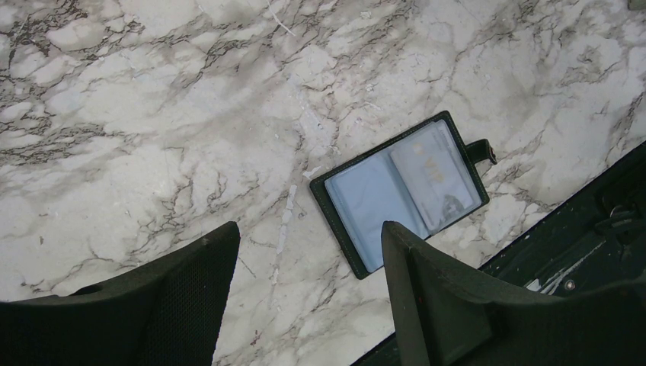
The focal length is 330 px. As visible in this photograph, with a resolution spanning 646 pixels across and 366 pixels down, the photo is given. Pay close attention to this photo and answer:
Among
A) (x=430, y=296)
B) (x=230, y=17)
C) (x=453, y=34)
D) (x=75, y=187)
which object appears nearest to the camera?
(x=430, y=296)

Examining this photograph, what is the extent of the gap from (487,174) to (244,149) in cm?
24.6

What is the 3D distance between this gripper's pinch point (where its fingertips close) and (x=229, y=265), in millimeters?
38

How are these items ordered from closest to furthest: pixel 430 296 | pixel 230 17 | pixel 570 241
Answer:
pixel 430 296
pixel 230 17
pixel 570 241

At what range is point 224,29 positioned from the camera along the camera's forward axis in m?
0.28

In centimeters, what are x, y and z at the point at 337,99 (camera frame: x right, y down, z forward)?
(1.1, -8.1, 30.5)

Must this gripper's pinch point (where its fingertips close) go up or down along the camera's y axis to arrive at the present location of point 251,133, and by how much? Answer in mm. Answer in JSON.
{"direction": "up", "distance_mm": 66}

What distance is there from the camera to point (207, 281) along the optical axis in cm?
10.7

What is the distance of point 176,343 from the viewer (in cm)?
8.5

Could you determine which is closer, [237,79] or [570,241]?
[237,79]

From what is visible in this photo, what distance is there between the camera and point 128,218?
0.880ft

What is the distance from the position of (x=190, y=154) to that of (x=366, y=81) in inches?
6.74

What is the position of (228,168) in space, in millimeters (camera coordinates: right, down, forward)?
(-84, -16, 285)

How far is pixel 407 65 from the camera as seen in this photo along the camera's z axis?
1.047 ft

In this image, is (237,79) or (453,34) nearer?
(237,79)

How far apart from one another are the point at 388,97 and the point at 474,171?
0.11 metres

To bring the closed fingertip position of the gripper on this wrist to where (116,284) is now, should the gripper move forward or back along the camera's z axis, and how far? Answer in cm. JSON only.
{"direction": "back", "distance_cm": 7.0}

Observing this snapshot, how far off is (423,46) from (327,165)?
152 mm

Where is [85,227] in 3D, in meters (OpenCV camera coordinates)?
(-0.193, 0.032, 0.262)

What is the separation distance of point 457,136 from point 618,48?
0.24 m

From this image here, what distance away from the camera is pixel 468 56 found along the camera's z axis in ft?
1.09

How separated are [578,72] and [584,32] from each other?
4.6cm

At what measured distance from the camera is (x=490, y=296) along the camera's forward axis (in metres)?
0.07

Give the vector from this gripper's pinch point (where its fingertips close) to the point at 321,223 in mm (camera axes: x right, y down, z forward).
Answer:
(3, 15, 154)

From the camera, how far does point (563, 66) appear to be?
359mm

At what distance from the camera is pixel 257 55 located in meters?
0.29

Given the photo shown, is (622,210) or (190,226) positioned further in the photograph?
(622,210)
